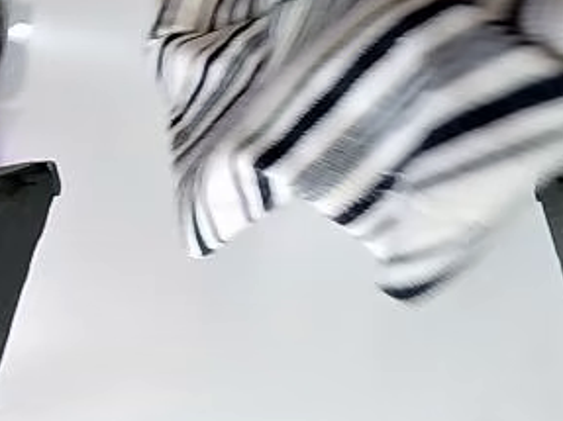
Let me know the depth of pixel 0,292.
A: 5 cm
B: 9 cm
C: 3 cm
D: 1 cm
B
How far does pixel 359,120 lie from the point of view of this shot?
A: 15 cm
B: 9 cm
B
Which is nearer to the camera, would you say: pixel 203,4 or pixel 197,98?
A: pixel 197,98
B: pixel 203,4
A
